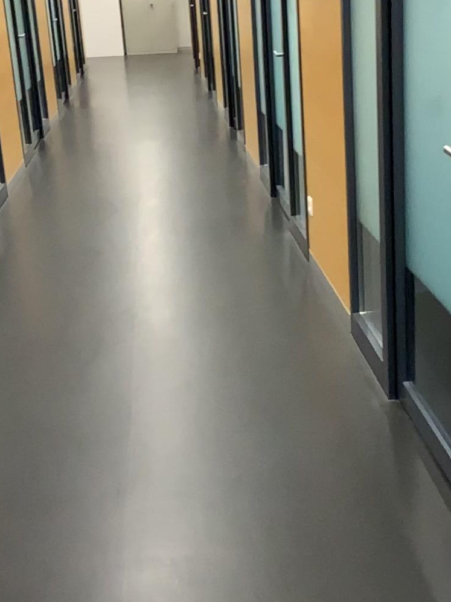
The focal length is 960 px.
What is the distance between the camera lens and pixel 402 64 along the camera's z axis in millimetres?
3035

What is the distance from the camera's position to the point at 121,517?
274cm

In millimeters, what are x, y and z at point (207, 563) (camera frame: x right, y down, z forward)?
(-43, 665, 2511)

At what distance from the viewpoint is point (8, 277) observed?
4924 mm

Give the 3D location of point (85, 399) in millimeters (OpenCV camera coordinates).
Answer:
(-494, 347, 3489)

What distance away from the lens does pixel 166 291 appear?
14.9 feet

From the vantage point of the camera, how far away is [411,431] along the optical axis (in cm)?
312

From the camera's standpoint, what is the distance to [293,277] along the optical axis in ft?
15.3

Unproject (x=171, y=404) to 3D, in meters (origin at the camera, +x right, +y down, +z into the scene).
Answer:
(-0.19, 0.36, 3.41)

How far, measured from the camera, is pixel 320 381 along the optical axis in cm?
351

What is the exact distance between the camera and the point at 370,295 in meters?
3.43

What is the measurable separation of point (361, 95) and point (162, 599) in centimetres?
168

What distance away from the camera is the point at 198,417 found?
3.30 meters
